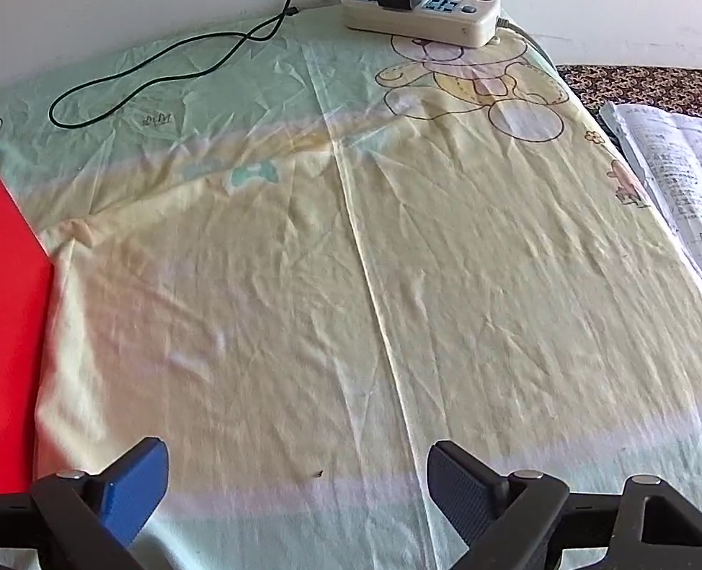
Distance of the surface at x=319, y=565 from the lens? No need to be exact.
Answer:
9 inches
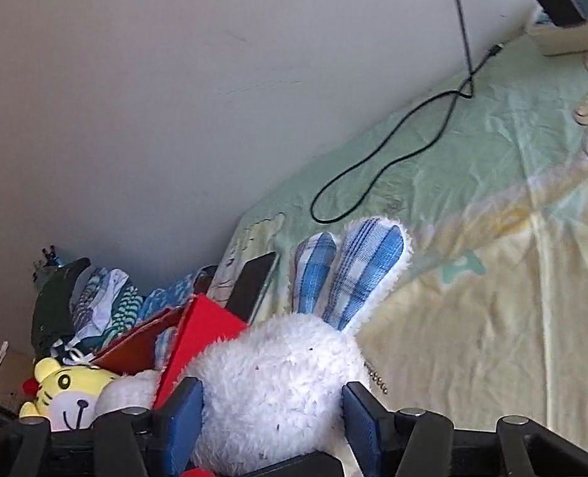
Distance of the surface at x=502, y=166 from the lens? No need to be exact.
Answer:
15 inches
